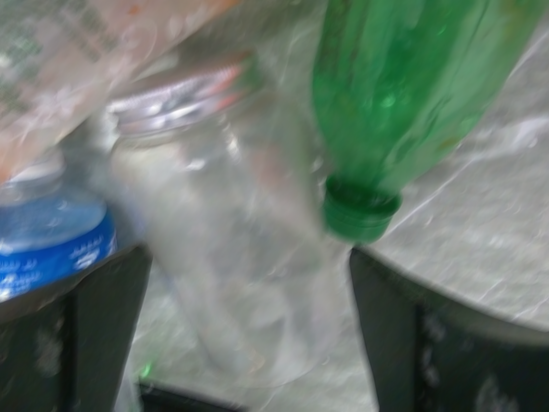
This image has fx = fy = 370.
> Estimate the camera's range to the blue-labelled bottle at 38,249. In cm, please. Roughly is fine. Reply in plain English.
15 centimeters or so.
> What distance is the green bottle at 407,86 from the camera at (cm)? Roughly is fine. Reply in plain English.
Roughly 11 centimeters from the viewpoint.
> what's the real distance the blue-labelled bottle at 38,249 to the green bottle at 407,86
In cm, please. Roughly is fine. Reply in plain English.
Estimated: 15 centimeters.
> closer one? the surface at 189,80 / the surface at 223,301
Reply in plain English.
The surface at 189,80.
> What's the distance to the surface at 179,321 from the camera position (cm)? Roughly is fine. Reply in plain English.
Roughly 24 centimeters from the viewpoint.
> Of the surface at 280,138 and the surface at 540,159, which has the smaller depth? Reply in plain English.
The surface at 280,138 is nearer the lens.
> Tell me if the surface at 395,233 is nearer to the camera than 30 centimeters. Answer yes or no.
yes
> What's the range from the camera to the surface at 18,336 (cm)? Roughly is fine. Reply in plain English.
Roughly 7 centimeters.
